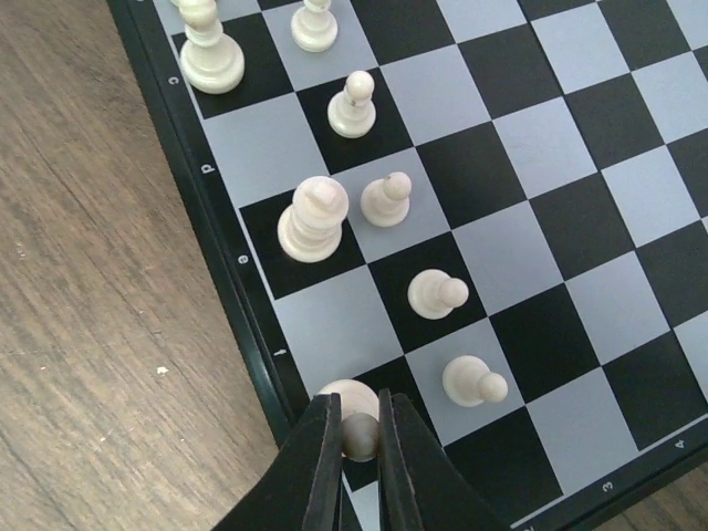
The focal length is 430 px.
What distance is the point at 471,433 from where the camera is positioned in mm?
138

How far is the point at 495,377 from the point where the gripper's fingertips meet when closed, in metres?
0.046

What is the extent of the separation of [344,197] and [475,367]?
70mm

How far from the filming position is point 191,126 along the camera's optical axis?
139 millimetres

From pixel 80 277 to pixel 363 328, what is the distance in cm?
9.6

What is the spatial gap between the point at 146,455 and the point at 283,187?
97 millimetres

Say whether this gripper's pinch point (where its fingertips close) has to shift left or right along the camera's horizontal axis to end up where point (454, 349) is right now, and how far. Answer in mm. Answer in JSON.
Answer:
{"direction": "right", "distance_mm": 32}

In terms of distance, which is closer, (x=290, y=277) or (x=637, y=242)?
(x=290, y=277)

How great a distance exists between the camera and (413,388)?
0.451 ft

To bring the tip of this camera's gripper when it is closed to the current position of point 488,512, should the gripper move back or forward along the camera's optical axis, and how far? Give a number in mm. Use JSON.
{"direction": "back", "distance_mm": 43}

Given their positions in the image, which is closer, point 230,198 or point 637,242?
point 230,198

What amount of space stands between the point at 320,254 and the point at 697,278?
0.464 feet

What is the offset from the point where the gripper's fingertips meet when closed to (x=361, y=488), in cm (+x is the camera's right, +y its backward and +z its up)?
(0.1, -3.6, -3.4)

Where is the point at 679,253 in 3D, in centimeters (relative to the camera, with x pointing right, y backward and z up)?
(12.3, -16.0, 0.4)

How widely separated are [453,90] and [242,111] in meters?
0.074

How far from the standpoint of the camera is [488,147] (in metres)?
0.153

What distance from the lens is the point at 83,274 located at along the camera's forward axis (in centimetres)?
14.3

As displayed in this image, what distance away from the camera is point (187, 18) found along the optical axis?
11.4cm

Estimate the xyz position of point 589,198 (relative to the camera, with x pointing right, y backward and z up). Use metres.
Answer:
(0.087, -0.157, 0.024)

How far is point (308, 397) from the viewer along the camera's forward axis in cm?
13.3

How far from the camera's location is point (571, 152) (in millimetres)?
158

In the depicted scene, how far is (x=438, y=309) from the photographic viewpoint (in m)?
0.133

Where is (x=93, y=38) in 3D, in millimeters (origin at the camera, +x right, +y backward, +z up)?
(-94, -155, 82)

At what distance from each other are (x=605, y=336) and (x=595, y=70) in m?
0.102
